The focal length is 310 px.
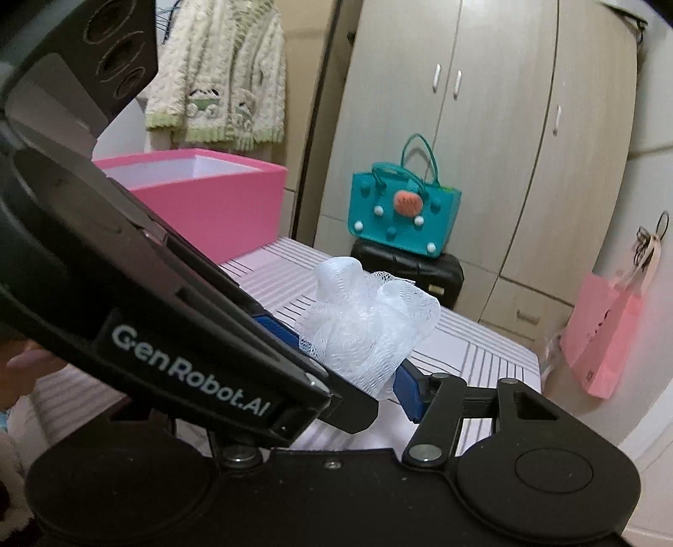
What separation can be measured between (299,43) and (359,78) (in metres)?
0.39

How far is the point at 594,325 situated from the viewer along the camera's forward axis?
62.2 cm

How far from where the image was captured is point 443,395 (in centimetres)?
8.6

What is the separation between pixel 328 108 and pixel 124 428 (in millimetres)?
1371

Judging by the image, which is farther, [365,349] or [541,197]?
[541,197]

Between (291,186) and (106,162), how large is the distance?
101.9 centimetres

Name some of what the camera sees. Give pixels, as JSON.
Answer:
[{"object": "black suitcase", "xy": [417, 274]}]

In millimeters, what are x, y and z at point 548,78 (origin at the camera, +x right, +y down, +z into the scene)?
(704, -693, 651)

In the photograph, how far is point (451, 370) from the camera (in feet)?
0.90

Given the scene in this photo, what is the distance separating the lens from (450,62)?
76.8cm

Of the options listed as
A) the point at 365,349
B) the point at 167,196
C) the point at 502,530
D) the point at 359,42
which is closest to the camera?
the point at 502,530

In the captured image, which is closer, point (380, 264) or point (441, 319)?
point (441, 319)

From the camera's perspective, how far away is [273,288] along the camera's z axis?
341 millimetres

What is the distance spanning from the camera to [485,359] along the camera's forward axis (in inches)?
11.75

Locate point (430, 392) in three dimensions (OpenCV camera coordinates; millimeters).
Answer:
(34, 34, 99)

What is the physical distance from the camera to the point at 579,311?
0.72 meters

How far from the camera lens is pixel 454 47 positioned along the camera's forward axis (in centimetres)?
73.7

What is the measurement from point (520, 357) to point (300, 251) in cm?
32.2
